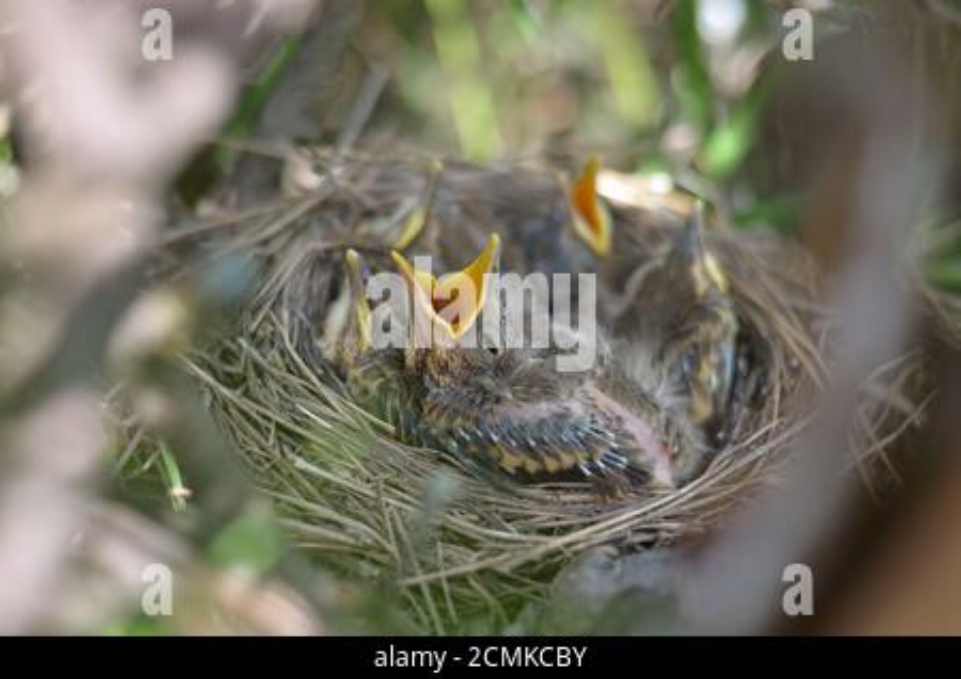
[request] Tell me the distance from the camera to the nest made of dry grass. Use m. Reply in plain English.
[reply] Close to 0.343 m.
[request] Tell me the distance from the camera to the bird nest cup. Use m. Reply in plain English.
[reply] Close to 0.358 m.
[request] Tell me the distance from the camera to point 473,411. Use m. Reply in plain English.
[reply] Close to 0.357 m.
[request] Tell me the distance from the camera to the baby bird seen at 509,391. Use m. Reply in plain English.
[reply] Close to 0.362 m.
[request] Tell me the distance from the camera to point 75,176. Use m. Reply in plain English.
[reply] Close to 0.290 m.
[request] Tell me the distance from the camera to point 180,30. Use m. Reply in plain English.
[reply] Close to 0.330 m.
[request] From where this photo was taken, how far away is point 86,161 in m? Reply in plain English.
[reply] Estimated at 0.288 m.
